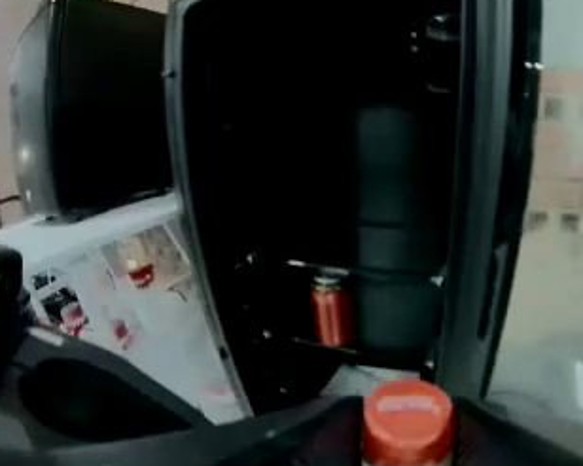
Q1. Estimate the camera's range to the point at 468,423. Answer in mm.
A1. It's 64 millimeters away.

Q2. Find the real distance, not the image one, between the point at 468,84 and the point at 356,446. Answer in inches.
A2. Roughly 7.4 inches in a straight line.

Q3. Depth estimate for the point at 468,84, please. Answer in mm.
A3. About 134 millimeters from the camera.

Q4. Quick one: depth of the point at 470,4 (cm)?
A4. The camera is 12.2 centimeters from the point at 470,4.

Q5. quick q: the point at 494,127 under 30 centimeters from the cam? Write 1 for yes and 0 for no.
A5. 1

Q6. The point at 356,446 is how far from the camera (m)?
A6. The depth is 0.085 meters.

